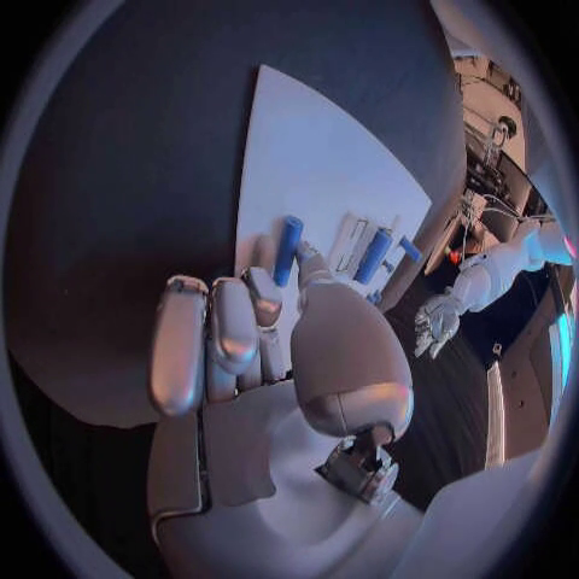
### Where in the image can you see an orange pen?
not in this picture

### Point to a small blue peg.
(288, 247)

